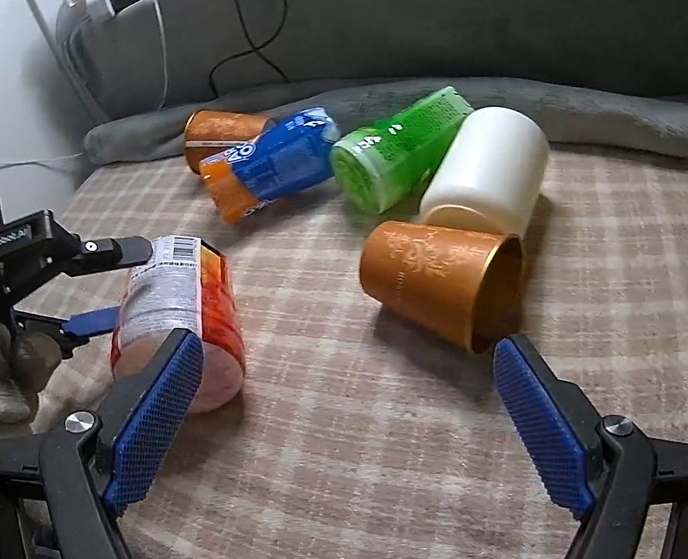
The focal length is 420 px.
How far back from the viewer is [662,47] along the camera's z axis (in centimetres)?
25.6

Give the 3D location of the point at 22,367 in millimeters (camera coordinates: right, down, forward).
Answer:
(-180, 57, 186)

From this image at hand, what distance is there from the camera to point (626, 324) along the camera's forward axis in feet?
0.730

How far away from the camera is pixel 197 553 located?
8.02 inches

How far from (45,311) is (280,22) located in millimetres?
391

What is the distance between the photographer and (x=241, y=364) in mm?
234

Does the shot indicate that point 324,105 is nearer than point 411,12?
No

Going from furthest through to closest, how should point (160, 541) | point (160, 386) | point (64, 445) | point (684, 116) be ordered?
point (684, 116)
point (160, 541)
point (160, 386)
point (64, 445)

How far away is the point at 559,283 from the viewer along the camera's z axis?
0.257m

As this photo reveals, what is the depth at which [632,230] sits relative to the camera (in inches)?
10.22

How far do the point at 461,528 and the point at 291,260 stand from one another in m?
0.231

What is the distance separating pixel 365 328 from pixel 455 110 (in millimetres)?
186

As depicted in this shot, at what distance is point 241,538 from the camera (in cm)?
20.6

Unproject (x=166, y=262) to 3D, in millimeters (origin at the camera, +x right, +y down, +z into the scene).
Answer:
(-104, -8, 234)

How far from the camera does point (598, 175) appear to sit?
0.979ft

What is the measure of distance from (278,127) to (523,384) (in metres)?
0.307

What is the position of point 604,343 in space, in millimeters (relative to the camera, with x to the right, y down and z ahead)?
(157, 44, 221)

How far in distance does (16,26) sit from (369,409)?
676 millimetres

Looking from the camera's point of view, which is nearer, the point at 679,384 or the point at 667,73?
the point at 679,384

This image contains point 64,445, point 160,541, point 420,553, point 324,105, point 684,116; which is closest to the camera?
point 64,445

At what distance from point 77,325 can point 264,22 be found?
0.331 meters

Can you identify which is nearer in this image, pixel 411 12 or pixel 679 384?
pixel 679 384

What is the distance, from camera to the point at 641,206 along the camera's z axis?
26.8 cm
